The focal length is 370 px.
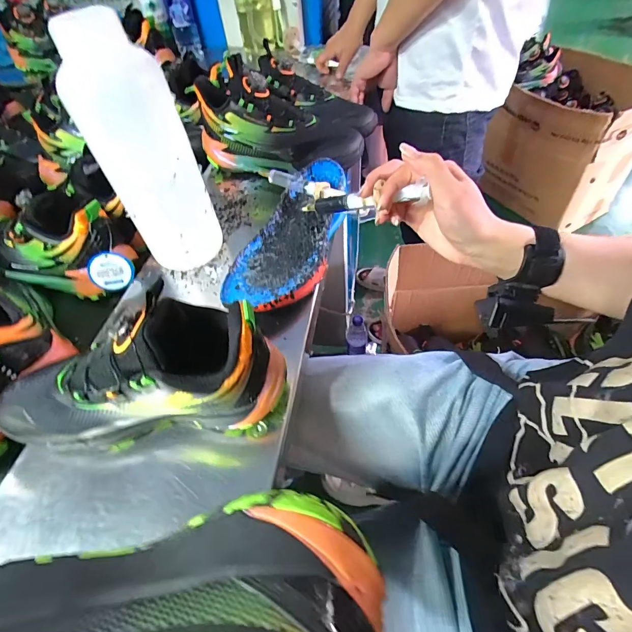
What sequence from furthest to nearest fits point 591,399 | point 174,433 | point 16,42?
1. point 16,42
2. point 174,433
3. point 591,399

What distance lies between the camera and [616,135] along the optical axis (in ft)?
3.959

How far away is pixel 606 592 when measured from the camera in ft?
0.485

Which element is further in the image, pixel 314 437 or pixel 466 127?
pixel 466 127

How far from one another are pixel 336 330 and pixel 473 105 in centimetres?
60.9

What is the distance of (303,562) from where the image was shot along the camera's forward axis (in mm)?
155

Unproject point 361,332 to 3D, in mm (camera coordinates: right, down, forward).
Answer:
(141, 52, 1147)

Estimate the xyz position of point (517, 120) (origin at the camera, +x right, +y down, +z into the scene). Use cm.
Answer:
(74.5, -72.4, 135.2)

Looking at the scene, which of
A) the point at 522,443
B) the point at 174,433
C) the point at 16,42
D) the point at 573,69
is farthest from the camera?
the point at 573,69

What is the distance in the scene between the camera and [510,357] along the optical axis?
0.444 metres

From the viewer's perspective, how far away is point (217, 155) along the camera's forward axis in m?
0.582

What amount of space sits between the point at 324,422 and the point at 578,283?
28.6 cm

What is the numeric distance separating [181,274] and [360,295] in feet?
3.222

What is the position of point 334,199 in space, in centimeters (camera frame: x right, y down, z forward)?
(1.8, -11.8, 37.2)

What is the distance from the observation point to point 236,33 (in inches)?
38.30

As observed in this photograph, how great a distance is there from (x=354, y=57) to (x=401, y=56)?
253 millimetres

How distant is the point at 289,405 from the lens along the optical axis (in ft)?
1.136

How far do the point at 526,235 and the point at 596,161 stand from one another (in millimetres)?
1304

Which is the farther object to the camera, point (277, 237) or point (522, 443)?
point (277, 237)

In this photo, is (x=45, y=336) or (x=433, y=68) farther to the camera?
(x=433, y=68)

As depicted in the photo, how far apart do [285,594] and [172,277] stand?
0.398m

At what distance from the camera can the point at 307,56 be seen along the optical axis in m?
0.880

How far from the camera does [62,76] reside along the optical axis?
308mm
